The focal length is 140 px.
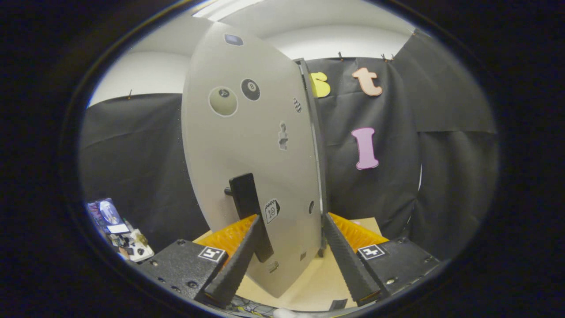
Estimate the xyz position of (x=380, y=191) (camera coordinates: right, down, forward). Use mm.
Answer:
(679, 218, 875)

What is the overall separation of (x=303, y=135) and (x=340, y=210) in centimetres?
85.7

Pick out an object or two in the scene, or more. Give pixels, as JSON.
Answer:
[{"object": "black bar handle", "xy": [249, 207]}, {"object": "light wooden tabletop", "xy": [309, 282]}]

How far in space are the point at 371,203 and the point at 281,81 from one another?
1056 mm

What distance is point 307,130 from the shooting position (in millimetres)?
399

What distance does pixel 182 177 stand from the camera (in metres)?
1.047

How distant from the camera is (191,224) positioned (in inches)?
40.94

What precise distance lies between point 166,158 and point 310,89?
1261mm

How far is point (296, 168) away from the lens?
33.5 cm

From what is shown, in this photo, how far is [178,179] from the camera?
101.7cm

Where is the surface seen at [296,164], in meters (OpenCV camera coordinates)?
(0.024, -0.001, 0.335)

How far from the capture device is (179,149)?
3.420ft

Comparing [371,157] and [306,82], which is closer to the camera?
[306,82]

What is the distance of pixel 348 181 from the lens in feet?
3.076

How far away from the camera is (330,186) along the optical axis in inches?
38.40

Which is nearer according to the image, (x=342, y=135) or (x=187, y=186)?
(x=342, y=135)

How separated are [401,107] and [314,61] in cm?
78.9

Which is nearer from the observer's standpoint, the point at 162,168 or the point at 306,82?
the point at 306,82
